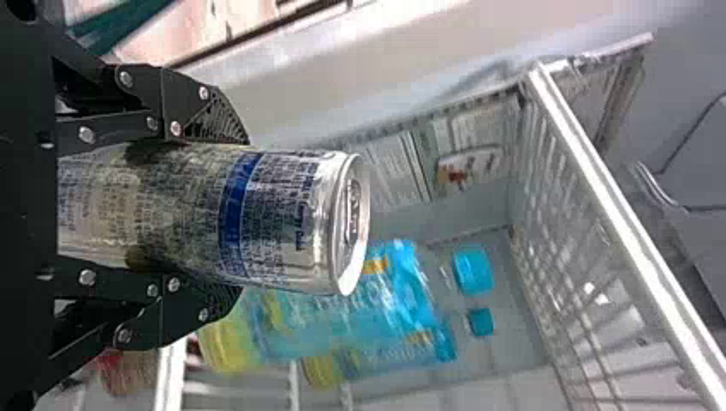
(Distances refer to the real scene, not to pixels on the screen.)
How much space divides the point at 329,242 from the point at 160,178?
0.07 metres

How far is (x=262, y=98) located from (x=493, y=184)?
25.3cm

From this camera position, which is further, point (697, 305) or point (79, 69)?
point (697, 305)

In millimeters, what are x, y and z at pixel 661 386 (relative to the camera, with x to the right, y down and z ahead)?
(183, 114, 231)

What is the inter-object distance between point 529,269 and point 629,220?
0.32m

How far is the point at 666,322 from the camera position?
175 millimetres

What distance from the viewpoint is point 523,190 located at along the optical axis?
399 mm

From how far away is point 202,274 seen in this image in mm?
134

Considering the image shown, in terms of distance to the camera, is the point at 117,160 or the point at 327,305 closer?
the point at 117,160

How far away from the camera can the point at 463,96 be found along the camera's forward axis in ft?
0.94

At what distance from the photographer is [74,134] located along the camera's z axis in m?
0.10

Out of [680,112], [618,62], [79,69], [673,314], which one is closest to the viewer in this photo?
[79,69]

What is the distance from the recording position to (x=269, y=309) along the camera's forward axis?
260mm

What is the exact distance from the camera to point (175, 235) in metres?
0.13

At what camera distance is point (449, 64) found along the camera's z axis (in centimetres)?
26.4

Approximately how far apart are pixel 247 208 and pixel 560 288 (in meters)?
0.36

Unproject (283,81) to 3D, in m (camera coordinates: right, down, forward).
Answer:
(-0.060, -0.087, 0.263)

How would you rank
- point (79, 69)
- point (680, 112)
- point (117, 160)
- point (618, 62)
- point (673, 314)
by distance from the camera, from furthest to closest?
point (680, 112) → point (618, 62) → point (673, 314) → point (117, 160) → point (79, 69)

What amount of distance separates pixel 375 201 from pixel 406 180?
4.2cm

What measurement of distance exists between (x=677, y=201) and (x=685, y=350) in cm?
39.7

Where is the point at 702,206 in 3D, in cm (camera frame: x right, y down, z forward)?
(38.7, 0.3, 42.7)

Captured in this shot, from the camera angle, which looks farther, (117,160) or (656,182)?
(656,182)

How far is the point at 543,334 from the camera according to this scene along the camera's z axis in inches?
19.33
